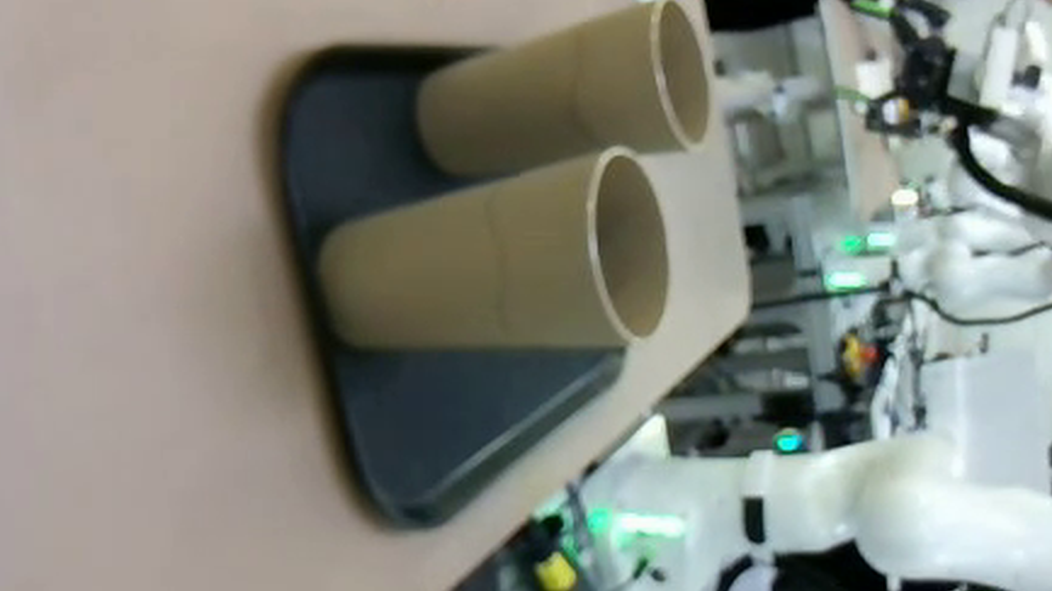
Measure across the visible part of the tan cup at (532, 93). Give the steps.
Physical span ≈ 17.0 cm
Endpoints: (418, 109), (707, 70)
Span in pixels = √((707 - 418)² + (109 - 70)²) = 292 px
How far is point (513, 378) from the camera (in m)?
0.582
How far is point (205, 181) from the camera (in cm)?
35.8
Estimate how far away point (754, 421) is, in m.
2.677
